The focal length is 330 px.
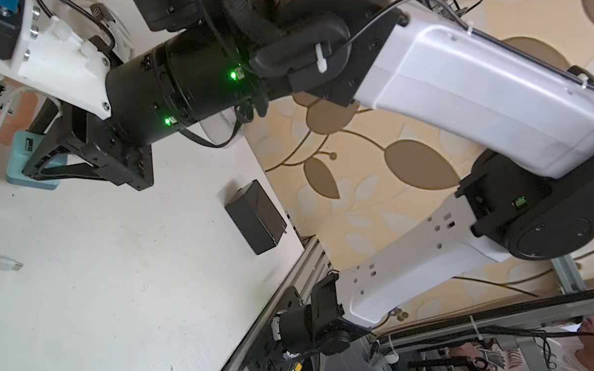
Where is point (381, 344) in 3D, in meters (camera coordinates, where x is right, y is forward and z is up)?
(0.197, 0.814, -0.361)

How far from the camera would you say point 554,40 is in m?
0.604

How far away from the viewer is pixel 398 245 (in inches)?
16.37

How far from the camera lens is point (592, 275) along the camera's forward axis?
67.6 centimetres

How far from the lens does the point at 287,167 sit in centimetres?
79.3

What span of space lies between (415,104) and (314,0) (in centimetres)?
9.7

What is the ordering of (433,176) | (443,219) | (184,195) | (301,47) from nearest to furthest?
(301,47), (443,219), (184,195), (433,176)

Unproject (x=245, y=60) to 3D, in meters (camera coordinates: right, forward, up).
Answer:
(-0.037, 0.229, 0.079)

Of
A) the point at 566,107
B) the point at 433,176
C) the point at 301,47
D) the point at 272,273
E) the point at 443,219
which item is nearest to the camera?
the point at 301,47

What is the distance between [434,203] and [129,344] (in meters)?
0.617

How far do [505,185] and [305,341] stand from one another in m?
0.311

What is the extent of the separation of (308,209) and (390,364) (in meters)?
0.436

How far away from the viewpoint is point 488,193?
0.337m

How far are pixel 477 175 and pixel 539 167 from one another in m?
0.061

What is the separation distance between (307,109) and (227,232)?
1.135ft

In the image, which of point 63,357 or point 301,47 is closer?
point 301,47

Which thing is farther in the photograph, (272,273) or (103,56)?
(272,273)

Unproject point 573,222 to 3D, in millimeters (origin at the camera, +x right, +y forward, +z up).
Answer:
(214, 296, -29)

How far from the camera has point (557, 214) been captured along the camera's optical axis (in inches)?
11.54

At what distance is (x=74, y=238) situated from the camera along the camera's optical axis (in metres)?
0.306

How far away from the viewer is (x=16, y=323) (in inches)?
9.27

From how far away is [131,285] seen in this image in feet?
1.114

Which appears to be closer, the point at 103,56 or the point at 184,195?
the point at 103,56
